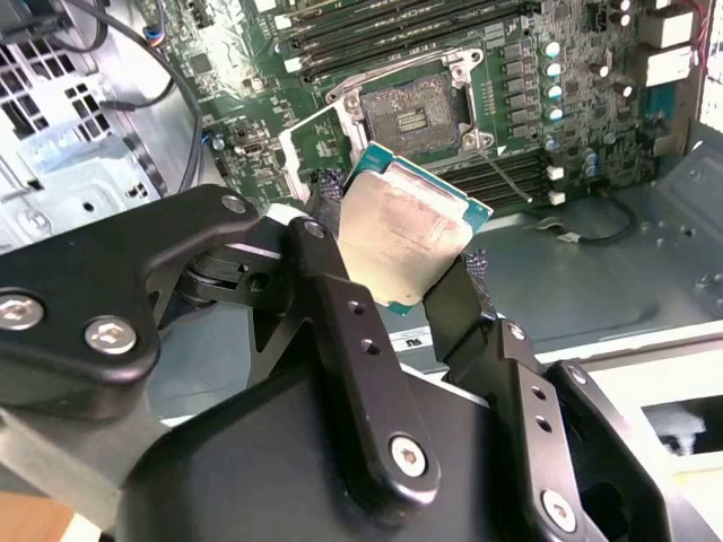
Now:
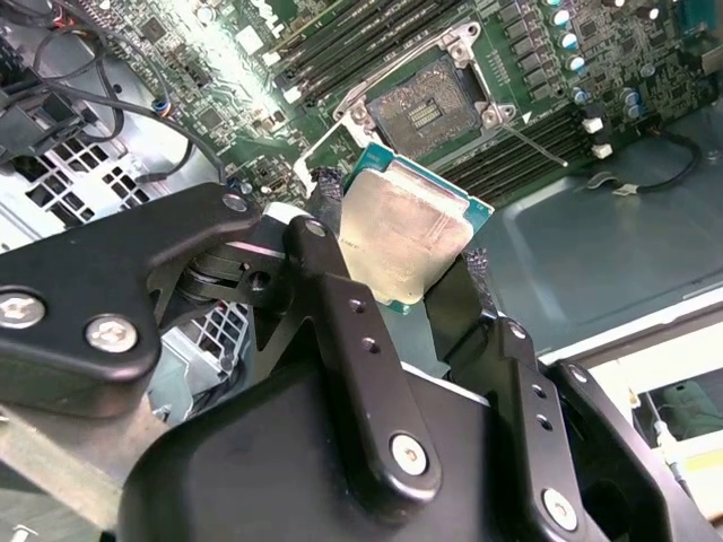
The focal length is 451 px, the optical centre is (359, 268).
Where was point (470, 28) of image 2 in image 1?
[473, 54]
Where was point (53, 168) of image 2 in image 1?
[13, 64]
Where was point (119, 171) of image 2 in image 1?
[83, 88]
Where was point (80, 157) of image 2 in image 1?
[45, 61]
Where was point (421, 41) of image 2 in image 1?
[428, 52]
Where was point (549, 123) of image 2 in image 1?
[518, 161]
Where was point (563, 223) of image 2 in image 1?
[510, 253]
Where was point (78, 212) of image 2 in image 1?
[31, 119]
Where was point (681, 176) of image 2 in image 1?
[617, 237]
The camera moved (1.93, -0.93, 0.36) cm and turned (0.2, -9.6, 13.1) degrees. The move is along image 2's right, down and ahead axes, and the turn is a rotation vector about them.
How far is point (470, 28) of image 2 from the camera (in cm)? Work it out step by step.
In image 1: (473, 54)
Lens distortion: small
With the camera's turn undone = (473, 54) rotated by (-0.2, 9.6, -13.1) degrees = (501, 15)
Disparity in x = 501 - 470 = 31 px
Pixels from centre = 501 - 359 = 142 px
Depth = (focal length · move right - pixels from centre · move ahead) / disparity = (451 · 1.93 - 142 · 0.36) / 31 = (870.43 - 51.12) / 31 = 819.31 / 31 = 26.4 cm
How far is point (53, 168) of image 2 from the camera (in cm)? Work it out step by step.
In image 1: (13, 64)
Lens distortion: small
With the camera's turn undone = (13, 64) rotated by (-0.2, 9.6, -13.1) degrees = (89, 154)
Disparity in x = 89 - 53 = 36 px
Pixels from centre = 89 - 359 = -270 px
Depth = (focal length · move right - pixels from centre · move ahead) / disparity = (451 · 1.93 - (-270) · 0.36) / 36 = (870.43 - (-97.2)) / 36 = 967.63 / 36 = 26.9 cm
